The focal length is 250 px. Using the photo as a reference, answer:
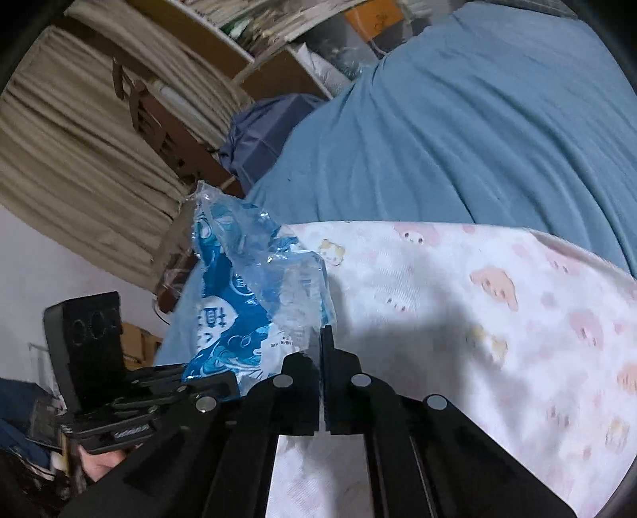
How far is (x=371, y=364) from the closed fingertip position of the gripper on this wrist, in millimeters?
66

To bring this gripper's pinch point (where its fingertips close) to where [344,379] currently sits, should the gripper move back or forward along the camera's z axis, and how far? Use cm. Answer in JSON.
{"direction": "back", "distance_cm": 4.1}

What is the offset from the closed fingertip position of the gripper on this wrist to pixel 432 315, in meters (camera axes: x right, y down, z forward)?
(0.078, -0.007, 0.027)

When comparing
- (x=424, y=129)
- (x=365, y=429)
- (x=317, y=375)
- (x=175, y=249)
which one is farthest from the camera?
(x=175, y=249)

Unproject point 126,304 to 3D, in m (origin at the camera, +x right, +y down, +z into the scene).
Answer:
(-1.056, 0.171, 1.043)

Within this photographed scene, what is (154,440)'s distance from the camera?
4.6 cm

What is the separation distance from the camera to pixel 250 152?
675mm

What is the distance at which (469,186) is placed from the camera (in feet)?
0.61

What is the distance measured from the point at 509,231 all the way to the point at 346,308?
0.484 ft

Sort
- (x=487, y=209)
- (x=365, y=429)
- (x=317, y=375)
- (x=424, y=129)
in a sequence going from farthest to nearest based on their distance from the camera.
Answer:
(x=424, y=129) → (x=487, y=209) → (x=317, y=375) → (x=365, y=429)

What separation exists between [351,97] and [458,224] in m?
0.36

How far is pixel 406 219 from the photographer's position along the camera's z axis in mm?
209

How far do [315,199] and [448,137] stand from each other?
0.584ft

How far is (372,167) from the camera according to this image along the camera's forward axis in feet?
0.85

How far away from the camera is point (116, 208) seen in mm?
829

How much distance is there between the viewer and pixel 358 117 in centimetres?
32.4

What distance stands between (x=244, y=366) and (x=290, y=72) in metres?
0.94

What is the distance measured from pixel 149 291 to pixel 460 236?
1456 mm

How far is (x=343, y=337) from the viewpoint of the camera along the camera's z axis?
197 mm

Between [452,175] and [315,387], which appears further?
[452,175]

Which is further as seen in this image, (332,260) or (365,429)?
(332,260)

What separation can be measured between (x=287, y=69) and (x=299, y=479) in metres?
1.05

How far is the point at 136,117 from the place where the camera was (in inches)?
23.91

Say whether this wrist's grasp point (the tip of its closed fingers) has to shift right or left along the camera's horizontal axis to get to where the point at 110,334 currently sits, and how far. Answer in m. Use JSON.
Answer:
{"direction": "left", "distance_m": 0.170}

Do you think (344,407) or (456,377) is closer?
(344,407)

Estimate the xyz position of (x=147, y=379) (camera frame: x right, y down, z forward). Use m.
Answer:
(-0.147, 0.092, 0.159)

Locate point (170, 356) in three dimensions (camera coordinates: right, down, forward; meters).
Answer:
(-0.277, 0.155, 0.382)
